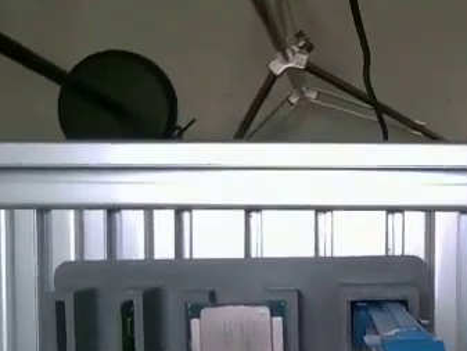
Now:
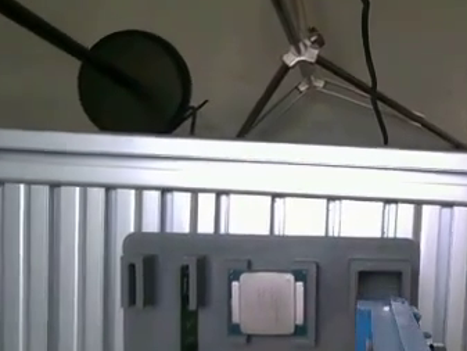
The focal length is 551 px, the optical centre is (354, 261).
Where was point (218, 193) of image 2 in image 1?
[177, 209]
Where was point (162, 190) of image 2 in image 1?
[108, 209]
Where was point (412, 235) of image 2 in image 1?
[423, 251]
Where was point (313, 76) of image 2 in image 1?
[305, 87]
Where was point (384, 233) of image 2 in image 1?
[389, 251]
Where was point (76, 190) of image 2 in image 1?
[1, 214]
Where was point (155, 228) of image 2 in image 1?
[101, 255]
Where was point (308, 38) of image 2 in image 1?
[296, 43]
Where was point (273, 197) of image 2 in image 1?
[247, 211]
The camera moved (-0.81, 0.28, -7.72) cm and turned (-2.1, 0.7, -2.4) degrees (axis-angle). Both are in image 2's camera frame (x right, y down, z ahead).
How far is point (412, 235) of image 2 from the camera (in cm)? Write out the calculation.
Match in image 1: (423, 251)
Lens distortion: small
With the camera's turn undone = (423, 251) rotated by (2.1, -0.7, 2.4) degrees = (417, 234)
Shift in x = 417 − 412 = 5 px, too small to triangulate
Depth ≈ 38.7 cm
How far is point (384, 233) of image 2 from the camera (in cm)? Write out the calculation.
Match in image 1: (389, 251)
Lens distortion: small
With the camera's turn undone = (389, 251) rotated by (2.1, -0.7, 2.4) degrees = (383, 232)
Shift in x = 383 − 384 = -1 px, too small to triangulate
Depth ≈ 38.6 cm
